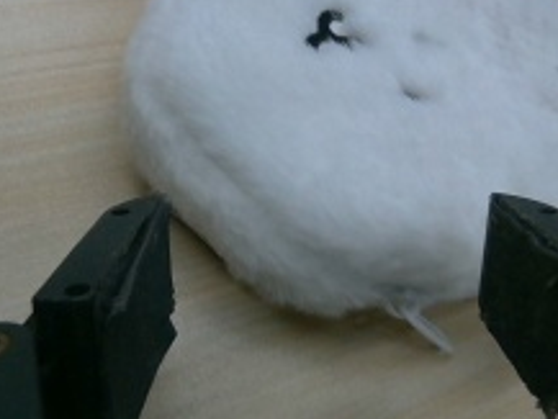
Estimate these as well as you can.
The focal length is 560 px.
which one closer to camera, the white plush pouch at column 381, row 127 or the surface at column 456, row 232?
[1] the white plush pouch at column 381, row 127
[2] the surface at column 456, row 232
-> 2
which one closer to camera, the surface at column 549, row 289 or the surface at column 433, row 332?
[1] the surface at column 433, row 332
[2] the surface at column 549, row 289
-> 2
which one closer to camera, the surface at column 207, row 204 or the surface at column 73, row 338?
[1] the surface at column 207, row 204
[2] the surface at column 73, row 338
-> 2
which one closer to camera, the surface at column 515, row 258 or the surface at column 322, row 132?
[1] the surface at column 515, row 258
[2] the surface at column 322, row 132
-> 1
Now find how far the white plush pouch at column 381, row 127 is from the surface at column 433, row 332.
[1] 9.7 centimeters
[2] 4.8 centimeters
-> 2
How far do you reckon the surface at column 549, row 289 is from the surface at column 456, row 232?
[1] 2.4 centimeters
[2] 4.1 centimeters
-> 1
